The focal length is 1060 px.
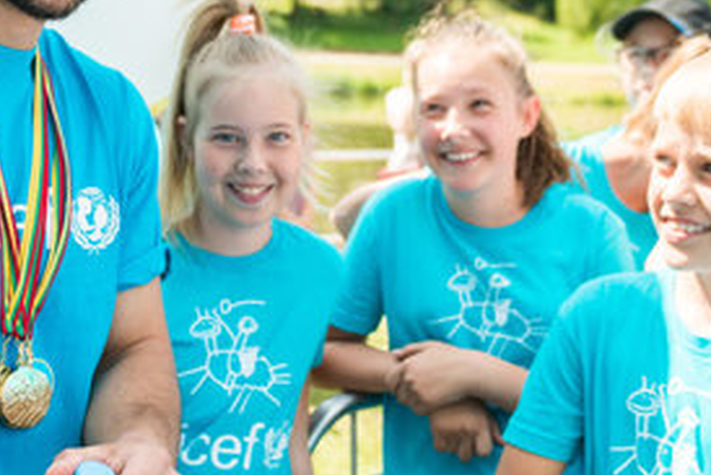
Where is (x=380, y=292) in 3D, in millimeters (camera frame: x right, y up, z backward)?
(58, -132, -2613)

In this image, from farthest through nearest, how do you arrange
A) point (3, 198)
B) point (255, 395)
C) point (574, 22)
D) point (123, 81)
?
1. point (574, 22)
2. point (255, 395)
3. point (123, 81)
4. point (3, 198)

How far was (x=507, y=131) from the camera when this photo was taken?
2.53m

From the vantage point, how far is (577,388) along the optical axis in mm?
1913

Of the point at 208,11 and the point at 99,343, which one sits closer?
the point at 99,343

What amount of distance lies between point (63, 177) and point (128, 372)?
334mm

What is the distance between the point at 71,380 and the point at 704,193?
3.52ft

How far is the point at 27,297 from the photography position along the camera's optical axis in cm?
142

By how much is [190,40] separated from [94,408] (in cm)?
115

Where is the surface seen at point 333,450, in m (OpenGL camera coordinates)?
(-0.13, -1.19, -5.99)

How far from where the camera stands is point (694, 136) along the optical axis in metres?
1.85

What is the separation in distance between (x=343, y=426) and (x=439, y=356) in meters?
4.33

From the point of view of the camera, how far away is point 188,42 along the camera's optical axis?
249 cm

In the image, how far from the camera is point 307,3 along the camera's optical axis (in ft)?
171

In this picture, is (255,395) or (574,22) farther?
(574,22)

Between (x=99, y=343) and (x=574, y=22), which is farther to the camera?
(x=574, y=22)

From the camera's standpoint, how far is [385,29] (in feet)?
162

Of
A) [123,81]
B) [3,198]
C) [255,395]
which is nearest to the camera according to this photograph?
[3,198]

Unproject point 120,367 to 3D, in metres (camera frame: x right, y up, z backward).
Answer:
(-0.37, -0.20, -1.65)

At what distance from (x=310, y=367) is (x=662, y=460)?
0.83 meters

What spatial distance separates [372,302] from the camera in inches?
103

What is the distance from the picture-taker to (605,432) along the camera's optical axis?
1866 millimetres

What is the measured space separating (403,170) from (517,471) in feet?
11.8
